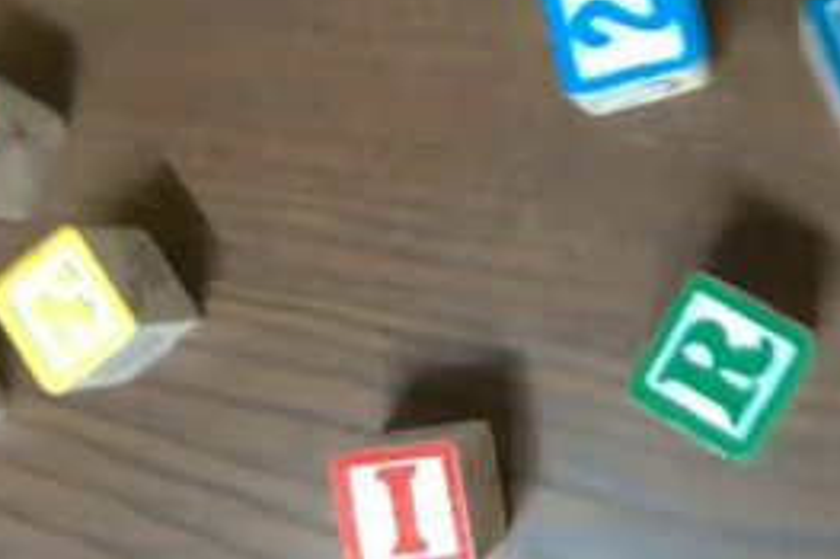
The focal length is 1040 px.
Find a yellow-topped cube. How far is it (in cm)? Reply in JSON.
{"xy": [91, 305], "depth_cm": 24.2}
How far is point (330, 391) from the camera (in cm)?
26.2
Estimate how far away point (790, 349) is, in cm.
20.7
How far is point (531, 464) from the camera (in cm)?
25.1
